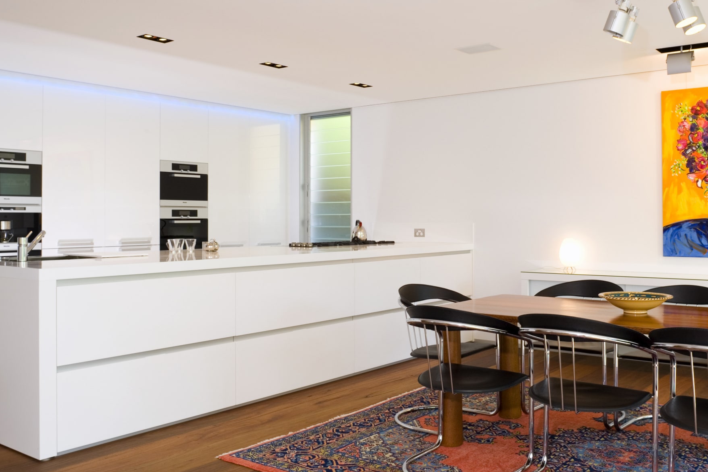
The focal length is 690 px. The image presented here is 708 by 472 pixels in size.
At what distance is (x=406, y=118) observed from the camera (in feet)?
24.4

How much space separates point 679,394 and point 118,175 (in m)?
5.10

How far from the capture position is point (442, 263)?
6.49 meters

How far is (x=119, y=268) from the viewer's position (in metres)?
3.82

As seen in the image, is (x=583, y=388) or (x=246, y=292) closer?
(x=583, y=388)

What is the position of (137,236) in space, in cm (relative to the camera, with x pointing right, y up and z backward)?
(-206, 0, -672)

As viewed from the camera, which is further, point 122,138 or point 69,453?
point 122,138

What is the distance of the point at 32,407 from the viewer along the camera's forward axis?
356 cm

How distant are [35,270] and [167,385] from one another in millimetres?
1042

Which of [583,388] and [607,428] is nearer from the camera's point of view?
[583,388]

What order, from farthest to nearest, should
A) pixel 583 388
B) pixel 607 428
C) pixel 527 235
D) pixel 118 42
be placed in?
1. pixel 527 235
2. pixel 118 42
3. pixel 607 428
4. pixel 583 388

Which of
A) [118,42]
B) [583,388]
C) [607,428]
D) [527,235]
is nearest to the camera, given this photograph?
[583,388]

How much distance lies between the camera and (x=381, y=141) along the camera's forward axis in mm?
7673

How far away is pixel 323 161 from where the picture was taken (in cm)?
824

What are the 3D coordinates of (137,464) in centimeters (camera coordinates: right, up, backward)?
(-108, -115, -351)

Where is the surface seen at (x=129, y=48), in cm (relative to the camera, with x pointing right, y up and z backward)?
(-159, 133, -503)

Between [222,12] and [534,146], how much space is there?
11.2 feet

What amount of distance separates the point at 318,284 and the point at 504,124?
277 centimetres

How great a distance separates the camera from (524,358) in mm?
4203

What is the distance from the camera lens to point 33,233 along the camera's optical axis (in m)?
6.00

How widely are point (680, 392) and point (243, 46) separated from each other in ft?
13.0

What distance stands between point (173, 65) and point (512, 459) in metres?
3.96

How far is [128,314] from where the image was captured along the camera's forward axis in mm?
3881
